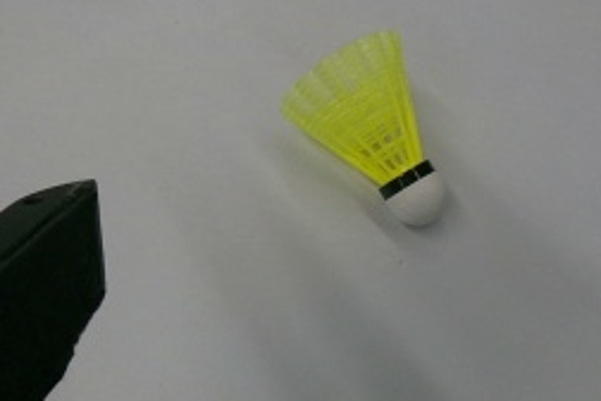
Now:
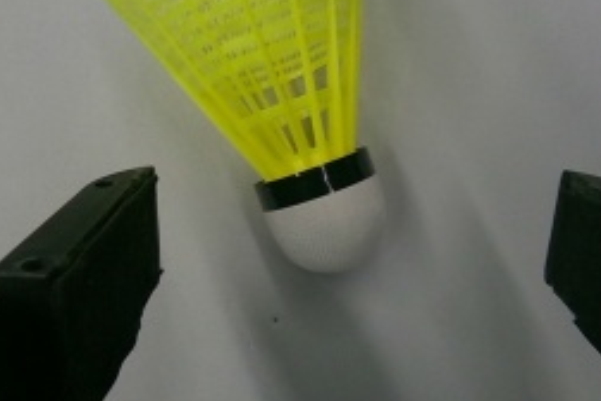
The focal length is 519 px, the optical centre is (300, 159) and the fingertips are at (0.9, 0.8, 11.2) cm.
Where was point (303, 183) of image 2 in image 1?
[400, 181]
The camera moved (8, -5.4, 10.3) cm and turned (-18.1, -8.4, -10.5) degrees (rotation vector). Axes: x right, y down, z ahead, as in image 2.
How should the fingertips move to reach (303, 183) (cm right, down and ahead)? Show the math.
Same point in image 1: (400, 181)
Lens distortion: small
With the camera's turn undone = (400, 181) rotated by (18.1, 8.4, 10.5) degrees = (496, 39)
Parallax in x = 496 - 303 = 193 px
Pixels from centre = 496 - 300 = 196 px
Depth = (focal length · move right - pixels from centre · move ahead) / parallax = (519 · 8 - 196 · 10.3) / 193 = (4152 - 2018.8) / 193 = 2133.2 / 193 = 11.1 cm
Right of the camera = (x - centre x) · depth / focal length = (303 - 300) · 11.1 / 519 = 0.1 cm
Down from the camera = (y - centre y) · depth / focal length = (183 - 159) · 11.1 / 519 = 0.5 cm
Offset = (right, down, depth) - fingertips = (0.1, 0.5, 11.1) - (0.9, 0.8, 11.2) = (-0.8, -0.3, -0.1) cm
Between the fingers? yes
